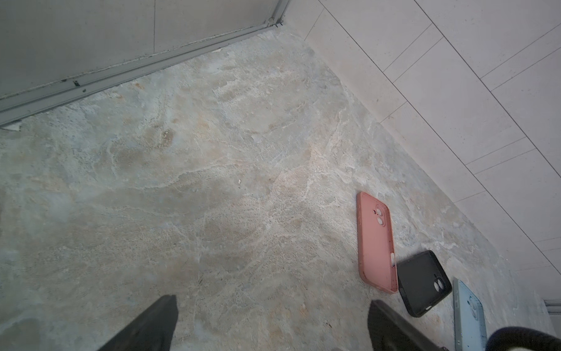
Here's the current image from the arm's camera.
[INFO] more distant: point <149, 136> or the pink case near <375, 243>: the pink case near <375, 243>
[INFO] viewer distance to point <388, 79>: 564 mm
[INFO] est. distance the pink case near <375, 243> to point <472, 54>: 449 mm
